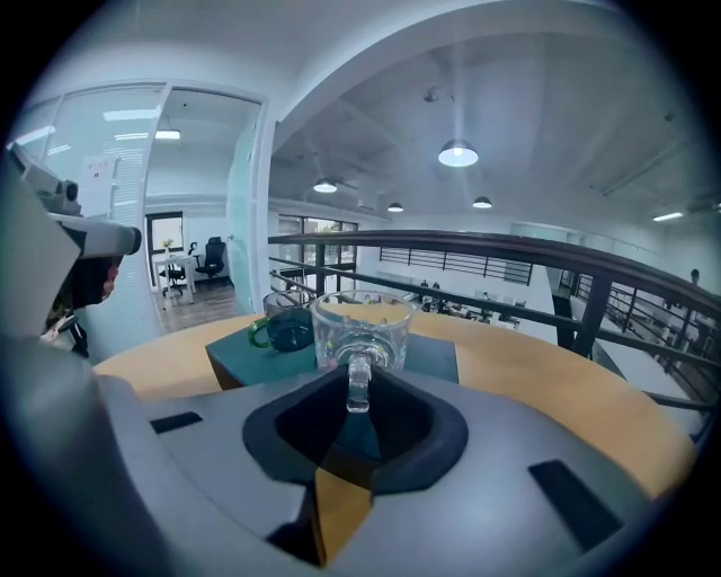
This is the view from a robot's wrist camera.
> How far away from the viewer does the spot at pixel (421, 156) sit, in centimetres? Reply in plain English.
The distance from the camera to the spot at pixel (421, 156) is 346.8 centimetres.
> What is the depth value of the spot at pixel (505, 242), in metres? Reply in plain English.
The camera sees the spot at pixel (505, 242) at a depth of 0.411 metres.
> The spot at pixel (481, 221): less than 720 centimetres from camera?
Yes.
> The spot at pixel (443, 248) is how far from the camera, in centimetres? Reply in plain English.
From the lens, the spot at pixel (443, 248) is about 55.4 centimetres away.
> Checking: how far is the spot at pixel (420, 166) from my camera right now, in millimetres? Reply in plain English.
In camera coordinates, the spot at pixel (420, 166) has a depth of 3890 millimetres.
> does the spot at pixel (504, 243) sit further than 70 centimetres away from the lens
No.
